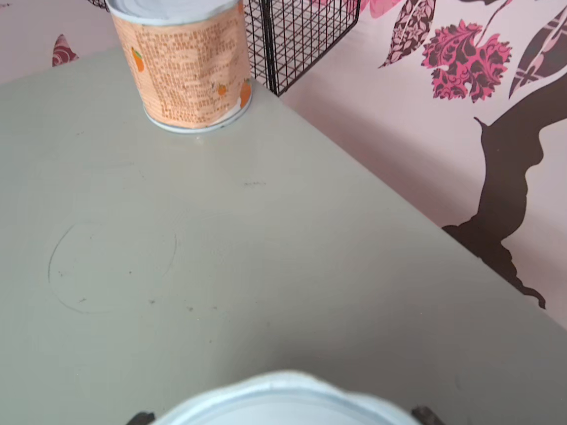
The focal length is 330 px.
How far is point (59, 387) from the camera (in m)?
0.129
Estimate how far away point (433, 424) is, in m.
0.085
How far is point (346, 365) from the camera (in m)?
0.132
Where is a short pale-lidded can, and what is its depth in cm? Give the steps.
Position in the image: (175, 4)
Opposite edges: (124, 52), (246, 42)
Size in the image = √((246 − 124)² + (52 − 42)²) = 122 px
True size ≈ 6.8 cm
Distance = focal length × true size / size in the image = 330 × 6.8 / 122 = 18.4 cm
